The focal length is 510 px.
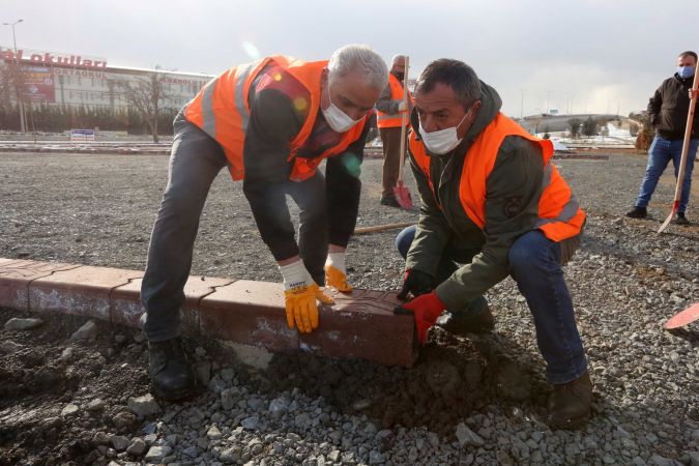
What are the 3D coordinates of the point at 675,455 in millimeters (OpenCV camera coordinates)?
(1127, 768, 1768)

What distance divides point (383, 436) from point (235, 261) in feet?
7.82

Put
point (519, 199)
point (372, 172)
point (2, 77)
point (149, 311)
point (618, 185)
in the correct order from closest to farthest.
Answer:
point (519, 199)
point (149, 311)
point (618, 185)
point (372, 172)
point (2, 77)

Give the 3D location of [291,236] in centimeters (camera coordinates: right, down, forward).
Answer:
(-25, 2, 220)

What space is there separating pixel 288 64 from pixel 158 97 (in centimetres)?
4148

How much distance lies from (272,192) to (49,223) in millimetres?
4130

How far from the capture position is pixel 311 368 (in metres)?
2.22

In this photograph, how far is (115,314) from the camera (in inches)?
102

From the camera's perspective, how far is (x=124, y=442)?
1.85 m

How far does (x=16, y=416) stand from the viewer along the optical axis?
1.96 m

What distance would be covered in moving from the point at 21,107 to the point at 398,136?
40.0m

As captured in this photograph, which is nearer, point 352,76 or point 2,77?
point 352,76

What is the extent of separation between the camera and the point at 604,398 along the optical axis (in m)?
2.06

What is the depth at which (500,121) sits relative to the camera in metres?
1.96

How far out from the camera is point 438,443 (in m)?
1.81

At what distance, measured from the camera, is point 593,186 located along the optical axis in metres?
9.45

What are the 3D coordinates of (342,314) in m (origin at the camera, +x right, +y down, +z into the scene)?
(-0.03, 0.35, 2.20)

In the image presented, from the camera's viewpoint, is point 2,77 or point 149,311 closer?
point 149,311

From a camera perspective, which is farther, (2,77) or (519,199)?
(2,77)

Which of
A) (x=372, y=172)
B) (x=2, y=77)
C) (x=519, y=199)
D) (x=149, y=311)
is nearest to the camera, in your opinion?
(x=519, y=199)

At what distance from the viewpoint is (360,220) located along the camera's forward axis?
5.81 meters

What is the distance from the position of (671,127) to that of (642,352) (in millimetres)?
4211

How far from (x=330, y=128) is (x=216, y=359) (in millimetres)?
1193
